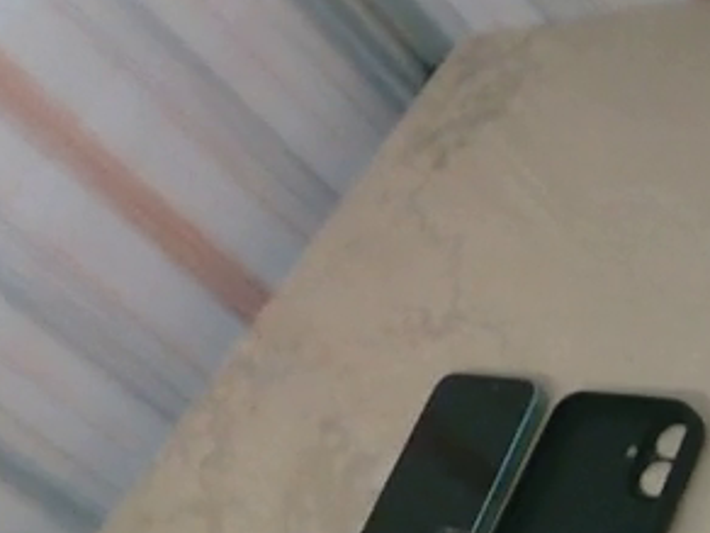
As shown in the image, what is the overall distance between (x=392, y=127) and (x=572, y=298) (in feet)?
1.208

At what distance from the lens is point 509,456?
0.466 metres

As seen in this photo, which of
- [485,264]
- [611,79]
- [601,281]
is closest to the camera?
[601,281]

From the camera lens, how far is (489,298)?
1.864ft

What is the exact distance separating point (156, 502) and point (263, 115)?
327 mm

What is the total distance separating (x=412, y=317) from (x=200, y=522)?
0.189 m

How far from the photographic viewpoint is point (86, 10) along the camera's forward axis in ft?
2.321

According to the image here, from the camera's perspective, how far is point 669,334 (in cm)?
46.7

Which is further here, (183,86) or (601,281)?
(183,86)

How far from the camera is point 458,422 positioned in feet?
1.654

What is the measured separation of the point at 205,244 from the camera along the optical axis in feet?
2.576

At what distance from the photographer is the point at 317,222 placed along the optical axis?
83.7 centimetres

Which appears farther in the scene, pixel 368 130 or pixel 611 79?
pixel 368 130

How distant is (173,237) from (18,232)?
0.419 ft

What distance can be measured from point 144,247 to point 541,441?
399 millimetres

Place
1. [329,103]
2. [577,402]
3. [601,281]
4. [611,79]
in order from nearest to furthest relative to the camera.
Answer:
[577,402] → [601,281] → [611,79] → [329,103]

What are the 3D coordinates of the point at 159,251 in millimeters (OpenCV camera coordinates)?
(-159, -12, 764)

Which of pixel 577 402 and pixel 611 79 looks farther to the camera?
pixel 611 79

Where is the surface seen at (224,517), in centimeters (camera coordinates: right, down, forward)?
(-8.2, 15.8, 60.0)

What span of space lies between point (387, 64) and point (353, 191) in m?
0.143

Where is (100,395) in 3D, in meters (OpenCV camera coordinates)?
(-0.204, 0.104, 0.753)

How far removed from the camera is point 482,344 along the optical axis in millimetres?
548

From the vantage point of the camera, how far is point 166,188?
0.761 metres
